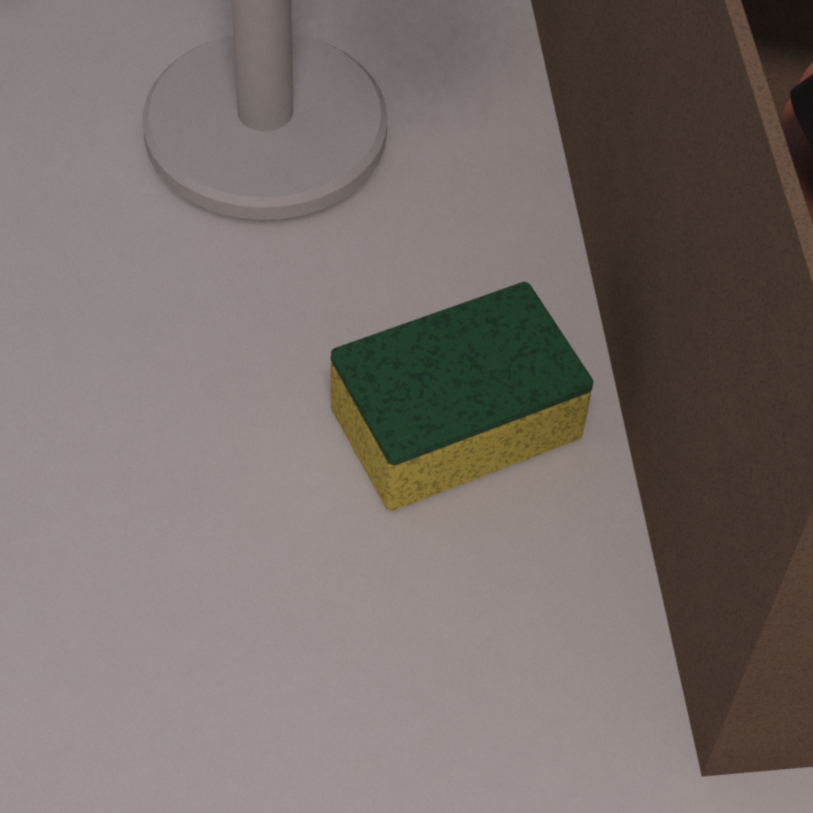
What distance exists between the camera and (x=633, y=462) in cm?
70.1

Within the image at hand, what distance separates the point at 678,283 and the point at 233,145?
0.244 meters

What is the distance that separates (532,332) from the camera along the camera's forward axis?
0.690 m

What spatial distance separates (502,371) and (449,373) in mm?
20

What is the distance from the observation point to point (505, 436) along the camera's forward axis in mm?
678

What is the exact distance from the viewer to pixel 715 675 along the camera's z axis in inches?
23.55

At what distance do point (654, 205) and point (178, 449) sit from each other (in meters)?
0.207

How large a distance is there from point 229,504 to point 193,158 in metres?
0.168

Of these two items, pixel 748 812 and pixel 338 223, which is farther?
pixel 338 223

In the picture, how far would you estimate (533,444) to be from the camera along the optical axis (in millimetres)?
692

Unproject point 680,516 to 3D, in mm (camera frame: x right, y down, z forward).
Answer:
(96, 39, 632)

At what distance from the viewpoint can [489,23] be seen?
2.776 ft

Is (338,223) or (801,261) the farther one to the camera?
(338,223)

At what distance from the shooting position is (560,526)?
685mm

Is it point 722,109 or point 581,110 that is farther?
point 581,110

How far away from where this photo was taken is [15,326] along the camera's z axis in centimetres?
73.1

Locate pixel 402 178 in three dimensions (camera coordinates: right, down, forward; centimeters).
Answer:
(-0.2, -10.0, 78.6)
